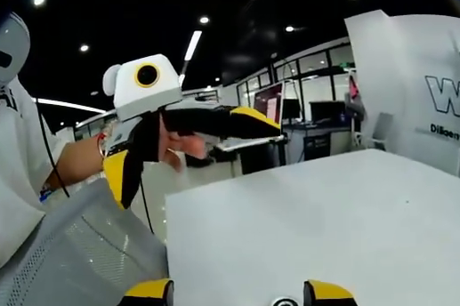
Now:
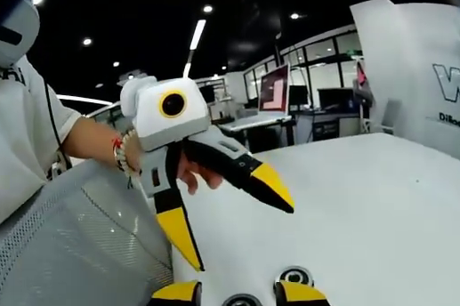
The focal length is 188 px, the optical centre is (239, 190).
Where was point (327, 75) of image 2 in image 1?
[320, 88]
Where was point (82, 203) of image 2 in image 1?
[80, 232]
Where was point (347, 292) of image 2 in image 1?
out of view
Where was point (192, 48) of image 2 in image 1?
[187, 59]
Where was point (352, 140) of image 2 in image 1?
[344, 157]
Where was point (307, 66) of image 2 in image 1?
[300, 78]
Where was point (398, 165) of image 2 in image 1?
[388, 184]
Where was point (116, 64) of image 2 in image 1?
hidden
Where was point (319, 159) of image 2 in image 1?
[311, 181]
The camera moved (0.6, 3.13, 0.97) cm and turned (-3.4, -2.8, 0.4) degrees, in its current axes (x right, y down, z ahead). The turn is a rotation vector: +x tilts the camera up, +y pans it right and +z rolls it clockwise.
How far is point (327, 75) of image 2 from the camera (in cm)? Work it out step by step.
In image 1: (320, 88)
Lens distortion: too large to triangulate
Estimated depth: about 297.3 cm
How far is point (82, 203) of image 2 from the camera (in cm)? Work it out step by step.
In image 1: (80, 232)
Lens distortion: too large to triangulate
Estimated depth: about 19.7 cm
